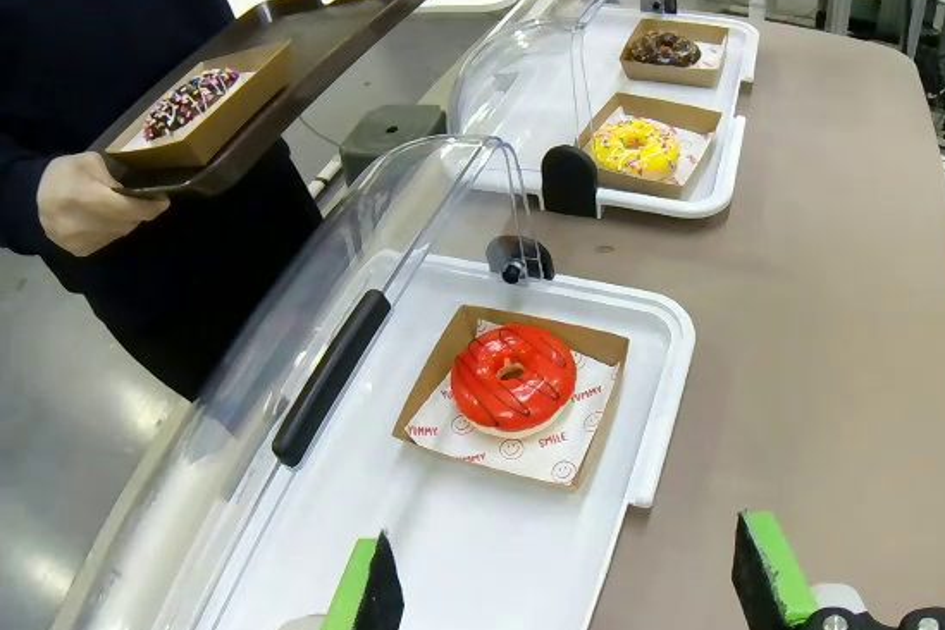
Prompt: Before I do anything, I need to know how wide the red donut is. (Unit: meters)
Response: About 0.09 meters

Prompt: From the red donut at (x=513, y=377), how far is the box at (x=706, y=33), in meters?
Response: About 0.63 meters

